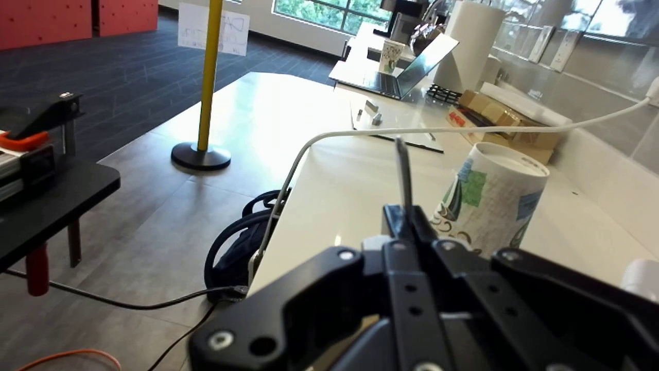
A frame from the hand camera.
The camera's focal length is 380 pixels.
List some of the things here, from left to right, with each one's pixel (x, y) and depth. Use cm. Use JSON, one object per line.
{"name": "black table", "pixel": [27, 223], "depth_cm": 33.6}
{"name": "white paper sheet", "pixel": [193, 19], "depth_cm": 289.7}
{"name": "yellow stanchion post", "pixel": [200, 155], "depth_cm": 218.7}
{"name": "black backpack", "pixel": [231, 269], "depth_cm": 134.6}
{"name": "silver laptop", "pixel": [388, 85], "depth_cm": 122.3}
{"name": "patterned paper cup", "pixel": [392, 51], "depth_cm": 144.8}
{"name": "cardboard box", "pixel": [456, 118], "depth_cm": 97.1}
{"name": "white paper towel roll", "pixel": [476, 26], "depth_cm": 118.4}
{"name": "patterned paper cup", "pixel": [490, 204], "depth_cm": 28.1}
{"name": "cardboard box", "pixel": [498, 114], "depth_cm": 86.4}

